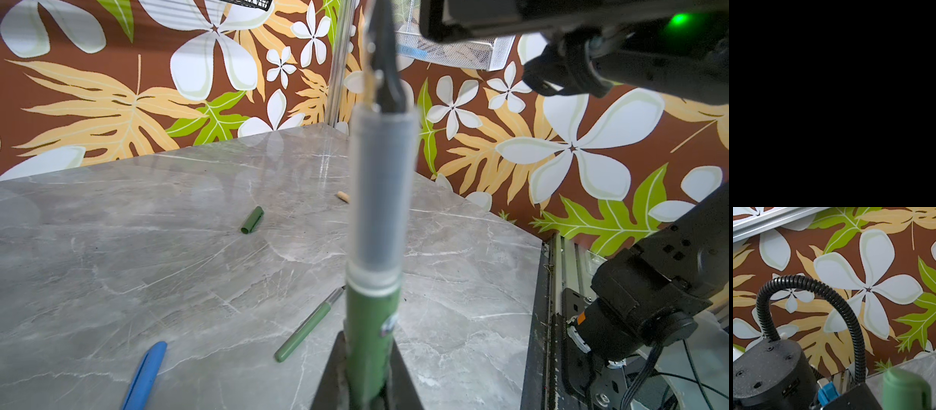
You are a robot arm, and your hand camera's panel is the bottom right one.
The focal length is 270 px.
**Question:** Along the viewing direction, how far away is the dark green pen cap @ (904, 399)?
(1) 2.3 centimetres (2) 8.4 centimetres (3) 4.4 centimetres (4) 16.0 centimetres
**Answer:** 2

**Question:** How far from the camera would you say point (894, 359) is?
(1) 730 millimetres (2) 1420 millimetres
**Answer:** 1

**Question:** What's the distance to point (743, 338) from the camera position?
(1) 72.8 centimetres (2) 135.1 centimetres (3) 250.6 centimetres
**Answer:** 1

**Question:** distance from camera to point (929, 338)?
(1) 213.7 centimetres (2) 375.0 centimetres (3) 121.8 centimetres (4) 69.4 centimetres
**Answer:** 4

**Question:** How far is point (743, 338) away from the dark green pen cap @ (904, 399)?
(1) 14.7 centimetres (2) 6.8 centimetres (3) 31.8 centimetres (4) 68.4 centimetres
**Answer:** 4

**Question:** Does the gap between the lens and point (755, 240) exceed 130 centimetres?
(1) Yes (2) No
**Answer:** 2

